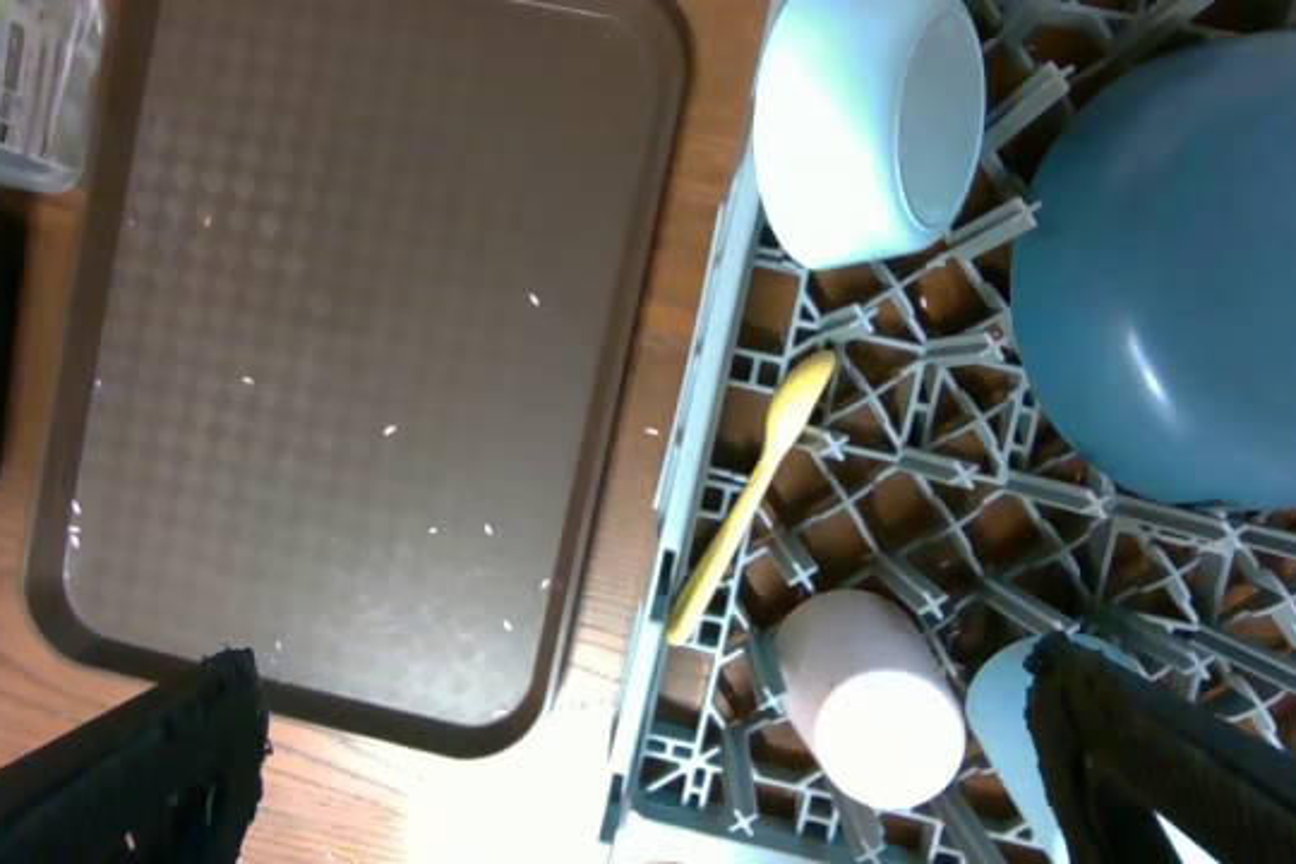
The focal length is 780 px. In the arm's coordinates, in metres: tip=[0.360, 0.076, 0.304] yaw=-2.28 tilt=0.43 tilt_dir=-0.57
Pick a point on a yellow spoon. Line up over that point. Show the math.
Yellow spoon: at (807, 382)
Spot straight below the gripper: (667, 512)
Offset right in the picture: about 0.062 m
Offset up in the picture: about 0.055 m
Picture right, in the arm's axes = (cos(yaw), sin(yaw)) = (cos(-2.28), sin(-2.28)) = (-0.651, -0.759)
Picture up, in the arm's axes = (-sin(yaw), cos(yaw)) = (0.759, -0.651)
Move = offset right * picture right + offset up * picture up = 0.062 * (-0.651, -0.759) + 0.055 * (0.759, -0.651) = (0.001, -0.083) m
Goal = tip + move = (0.360, 0.076) + (0.001, -0.083) = (0.361, -0.007) m
Length of the move = sqrt(0.001^2 + (-0.083)^2) = 0.083 m
Lined up before moving (within 0.02 m)? 0.083 >= 0.02, so no
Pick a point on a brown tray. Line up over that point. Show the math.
Brown tray: at (380, 159)
Spot straight below the gripper: (667, 512)
Offset right in the picture: about -0.155 m
Offset up in the picture: about 0.173 m
Picture right, in the arm's axes = (cos(yaw), sin(yaw)) = (cos(-2.28), sin(-2.28)) = (-0.651, -0.759)
Picture up, in the arm's axes = (-sin(yaw), cos(yaw)) = (0.759, -0.651)
Move = offset right * picture right + offset up * picture up = -0.155 * (-0.651, -0.759) + 0.173 * (0.759, -0.651) = (0.232, 0.005) m
Goal = tip + move = (0.360, 0.076) + (0.232, 0.005) = (0.592, 0.081) m
Length of the move = sqrt(0.232^2 + 0.005^2) = 0.232 m
Lined up before moving (within 0.02 m)? 0.232 >= 0.02, so no
